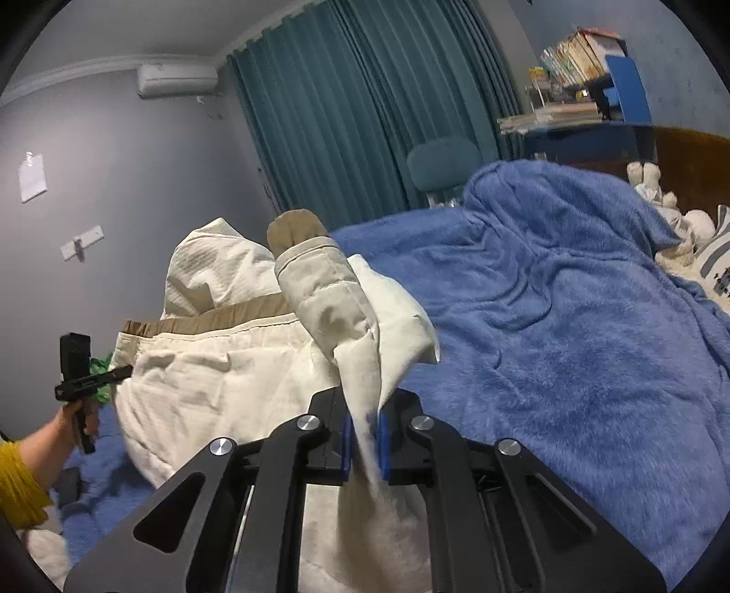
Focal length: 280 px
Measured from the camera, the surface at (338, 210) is 2.4 metres away.
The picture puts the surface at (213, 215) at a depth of 2.1 metres.
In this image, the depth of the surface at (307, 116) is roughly 2.0 metres.
